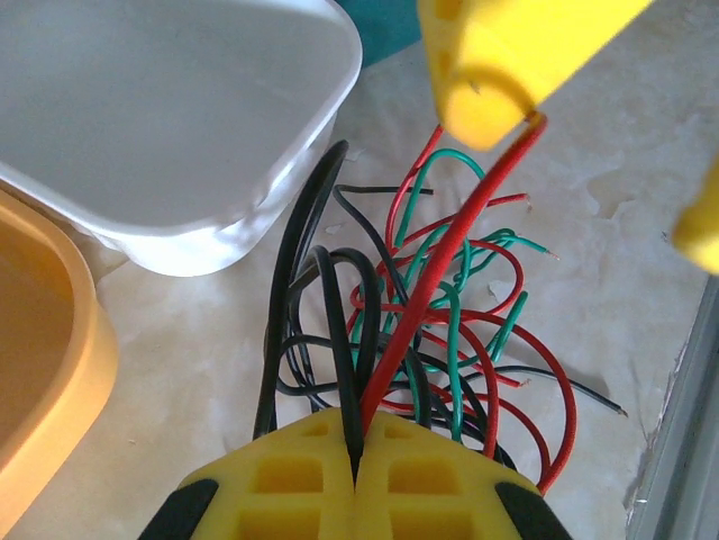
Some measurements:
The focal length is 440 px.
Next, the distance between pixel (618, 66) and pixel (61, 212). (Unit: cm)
Close to 37.6 cm.
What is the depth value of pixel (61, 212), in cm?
Looks like 15.5 cm.
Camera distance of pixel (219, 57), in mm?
Close to 272 mm.
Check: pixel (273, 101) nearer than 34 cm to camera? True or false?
true
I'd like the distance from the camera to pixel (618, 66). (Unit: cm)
Maybe 33.0 cm.
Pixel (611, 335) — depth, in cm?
Depth: 23.5 cm.
